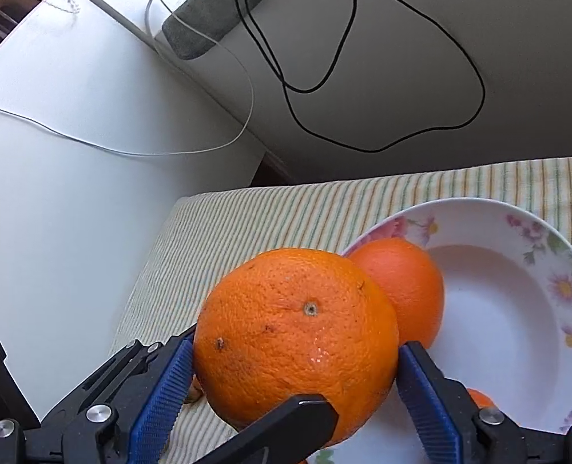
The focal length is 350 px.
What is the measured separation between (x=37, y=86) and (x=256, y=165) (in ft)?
1.42

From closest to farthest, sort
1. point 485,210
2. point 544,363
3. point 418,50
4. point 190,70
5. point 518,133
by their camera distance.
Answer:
point 544,363
point 485,210
point 418,50
point 518,133
point 190,70

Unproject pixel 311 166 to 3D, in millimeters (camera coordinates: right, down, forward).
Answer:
(49, -127, 675)

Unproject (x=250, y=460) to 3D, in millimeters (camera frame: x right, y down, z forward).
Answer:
(-9, 55, 72)

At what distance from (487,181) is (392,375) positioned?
169 mm

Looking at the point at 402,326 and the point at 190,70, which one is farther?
the point at 190,70

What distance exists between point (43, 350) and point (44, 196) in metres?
0.22

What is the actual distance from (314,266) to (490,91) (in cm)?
39.7

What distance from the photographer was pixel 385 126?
49.8cm

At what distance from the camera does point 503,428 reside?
60 mm

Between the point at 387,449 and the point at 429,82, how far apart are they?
1.339 feet

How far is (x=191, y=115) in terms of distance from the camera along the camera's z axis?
57.9 centimetres

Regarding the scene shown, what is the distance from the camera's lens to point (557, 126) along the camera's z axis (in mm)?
344

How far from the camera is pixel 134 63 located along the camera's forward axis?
1.635ft

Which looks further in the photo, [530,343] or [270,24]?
[270,24]

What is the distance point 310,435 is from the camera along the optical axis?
79mm

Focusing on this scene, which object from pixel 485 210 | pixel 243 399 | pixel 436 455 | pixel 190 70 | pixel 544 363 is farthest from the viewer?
pixel 190 70

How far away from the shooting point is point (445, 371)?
6.62 inches

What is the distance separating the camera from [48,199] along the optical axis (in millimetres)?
416

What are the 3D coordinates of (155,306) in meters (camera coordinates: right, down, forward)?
(-0.166, 0.093, 0.419)

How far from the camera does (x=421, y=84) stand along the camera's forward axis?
0.40m

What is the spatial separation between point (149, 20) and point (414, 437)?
656mm

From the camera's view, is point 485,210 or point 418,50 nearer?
point 485,210
